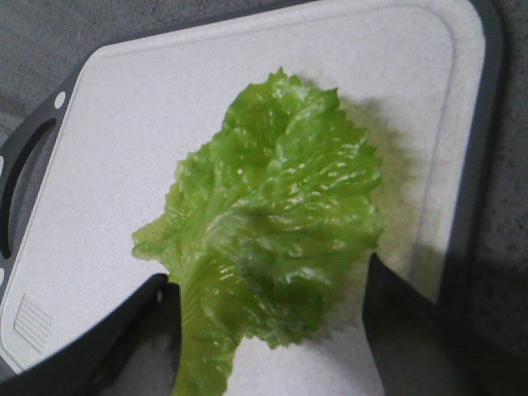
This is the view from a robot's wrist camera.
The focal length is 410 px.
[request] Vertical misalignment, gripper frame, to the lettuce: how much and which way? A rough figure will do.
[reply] Up by 1 centimetre.
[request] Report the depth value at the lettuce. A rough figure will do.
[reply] Approx. 14 centimetres.
